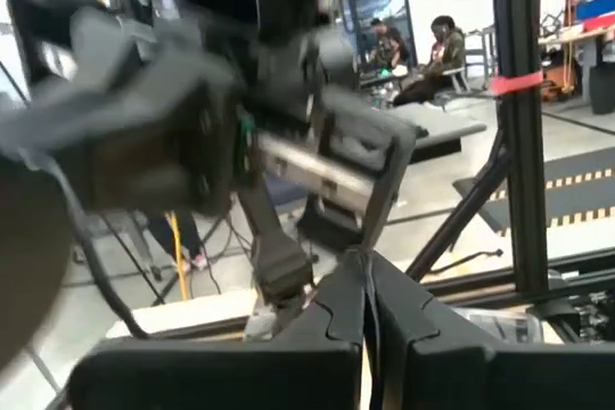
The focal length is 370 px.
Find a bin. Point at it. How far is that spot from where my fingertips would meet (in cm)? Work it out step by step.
Where the fingertips would meet: pixel (361, 272), depth ≈ 11.0 cm
Bin: pixel (604, 84), depth ≈ 334.7 cm
Ahead = object depth - fingertip depth = 334.7 - 11.0 = 323.7 cm
Right of the fingertips ≈ 253.0 cm
Down from the fingertips ≈ -115.3 cm
Total distance = √(ahead² + right² + down²) = √(323.7² + 253.0² + (-115.3)²) = 426.7 cm
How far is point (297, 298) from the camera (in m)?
0.570
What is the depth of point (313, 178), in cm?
12.9
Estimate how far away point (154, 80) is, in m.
0.116
